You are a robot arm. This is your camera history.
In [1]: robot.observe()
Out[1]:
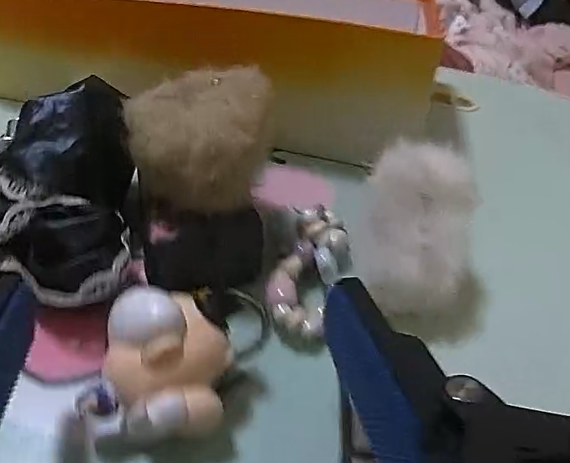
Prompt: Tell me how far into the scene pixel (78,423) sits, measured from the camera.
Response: About 128 millimeters.

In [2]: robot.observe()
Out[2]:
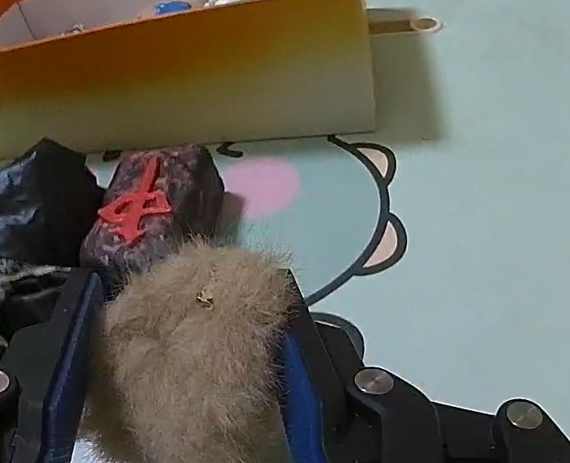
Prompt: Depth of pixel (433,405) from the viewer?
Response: Pixel (433,405) sits about 80 millimeters away.

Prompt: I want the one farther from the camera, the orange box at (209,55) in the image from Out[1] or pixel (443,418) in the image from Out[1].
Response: The orange box at (209,55) in the image from Out[1] lies farther out.

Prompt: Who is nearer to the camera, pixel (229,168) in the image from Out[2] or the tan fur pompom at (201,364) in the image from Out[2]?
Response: Looks like the tan fur pompom at (201,364) in the image from Out[2].

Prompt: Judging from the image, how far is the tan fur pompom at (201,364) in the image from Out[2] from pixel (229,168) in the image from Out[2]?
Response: 133 millimeters or so.

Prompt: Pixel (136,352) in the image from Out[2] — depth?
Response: 96 millimeters from the camera.

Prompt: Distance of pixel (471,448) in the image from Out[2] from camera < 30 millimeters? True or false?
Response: False

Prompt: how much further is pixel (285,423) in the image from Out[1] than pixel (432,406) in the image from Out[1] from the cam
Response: Pixel (285,423) in the image from Out[1] is farther by 58 millimeters.

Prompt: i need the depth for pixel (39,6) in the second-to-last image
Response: Somewhere near 210 millimeters.

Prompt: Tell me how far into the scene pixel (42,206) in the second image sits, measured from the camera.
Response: Around 160 millimeters.

